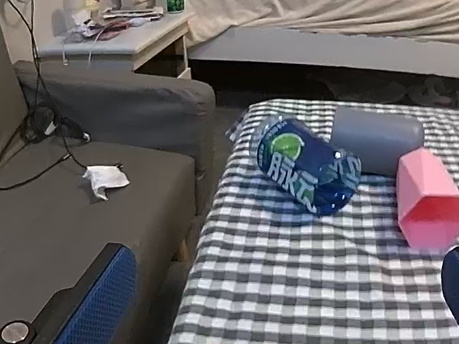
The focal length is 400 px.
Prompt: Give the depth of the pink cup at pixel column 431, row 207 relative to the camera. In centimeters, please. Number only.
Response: 33.4

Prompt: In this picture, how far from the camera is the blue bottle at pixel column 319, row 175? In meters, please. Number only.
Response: 0.361

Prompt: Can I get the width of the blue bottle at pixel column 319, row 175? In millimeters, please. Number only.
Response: 61

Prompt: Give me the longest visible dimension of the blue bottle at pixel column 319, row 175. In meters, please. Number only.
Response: 0.113

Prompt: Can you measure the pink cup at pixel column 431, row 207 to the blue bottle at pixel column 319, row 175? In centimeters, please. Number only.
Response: 10.5

